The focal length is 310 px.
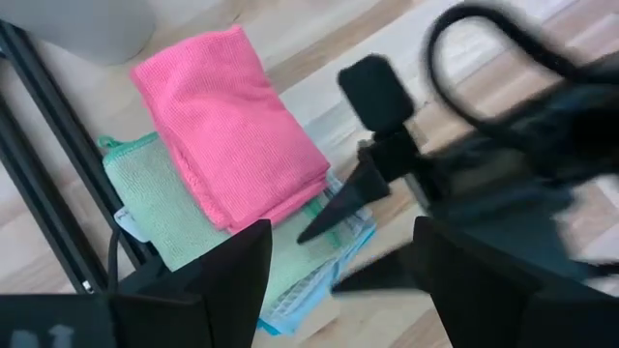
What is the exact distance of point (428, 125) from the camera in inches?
12.96

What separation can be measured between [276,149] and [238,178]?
36 mm

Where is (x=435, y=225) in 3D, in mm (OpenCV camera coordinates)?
(38, 15, 96)

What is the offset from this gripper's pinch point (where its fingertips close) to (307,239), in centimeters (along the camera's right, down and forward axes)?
(-1.3, 2.1, 9.1)

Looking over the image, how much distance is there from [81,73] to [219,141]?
0.223 meters

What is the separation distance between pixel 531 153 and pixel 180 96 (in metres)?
0.219

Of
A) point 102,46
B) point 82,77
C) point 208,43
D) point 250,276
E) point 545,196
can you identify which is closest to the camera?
point 250,276

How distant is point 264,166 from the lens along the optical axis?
0.786 feet

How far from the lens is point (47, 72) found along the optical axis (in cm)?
32.5

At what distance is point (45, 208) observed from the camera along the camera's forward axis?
11.67 inches

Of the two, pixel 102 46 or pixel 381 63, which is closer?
pixel 381 63

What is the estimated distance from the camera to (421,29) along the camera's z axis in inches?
13.54

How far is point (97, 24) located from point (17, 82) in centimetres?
13.3

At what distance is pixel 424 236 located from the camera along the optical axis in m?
0.098

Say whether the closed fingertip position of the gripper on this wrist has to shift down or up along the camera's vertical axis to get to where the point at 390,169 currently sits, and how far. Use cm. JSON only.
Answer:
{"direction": "up", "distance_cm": 2.3}

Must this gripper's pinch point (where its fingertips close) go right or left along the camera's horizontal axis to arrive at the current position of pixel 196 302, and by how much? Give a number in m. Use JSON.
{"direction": "left", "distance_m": 0.031}

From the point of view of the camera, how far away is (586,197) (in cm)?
31.9

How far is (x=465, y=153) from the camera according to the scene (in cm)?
16.7

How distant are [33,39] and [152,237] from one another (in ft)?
0.925

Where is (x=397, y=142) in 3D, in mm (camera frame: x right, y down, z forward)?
(47, -19, 170)

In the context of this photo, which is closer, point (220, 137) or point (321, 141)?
point (220, 137)

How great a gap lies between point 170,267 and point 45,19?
22.0cm

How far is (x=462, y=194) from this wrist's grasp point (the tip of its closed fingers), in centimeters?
8.2

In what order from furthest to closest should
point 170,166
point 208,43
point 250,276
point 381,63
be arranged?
point 170,166, point 208,43, point 381,63, point 250,276

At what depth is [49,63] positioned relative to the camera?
337 millimetres

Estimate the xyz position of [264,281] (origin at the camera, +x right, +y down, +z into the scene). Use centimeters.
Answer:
(-1.5, 3.2, 9.5)

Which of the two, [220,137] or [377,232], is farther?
[377,232]
